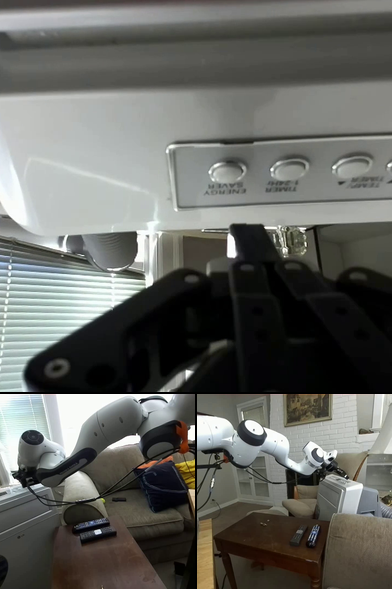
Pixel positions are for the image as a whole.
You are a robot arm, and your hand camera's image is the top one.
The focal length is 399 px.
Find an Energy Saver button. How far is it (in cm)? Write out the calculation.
Position in the image: (227, 172)
Opposite edges: (208, 172), (246, 172)
Size in pixels = 246 - 208 = 38 px
Physical size ≈ 1.6 cm
Distance from the camera = focal length · physical size / size in pixels = 399 · 1.6 / 38 = 16.8 cm
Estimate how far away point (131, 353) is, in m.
0.094
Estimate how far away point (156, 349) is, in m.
0.107
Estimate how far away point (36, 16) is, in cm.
11.7
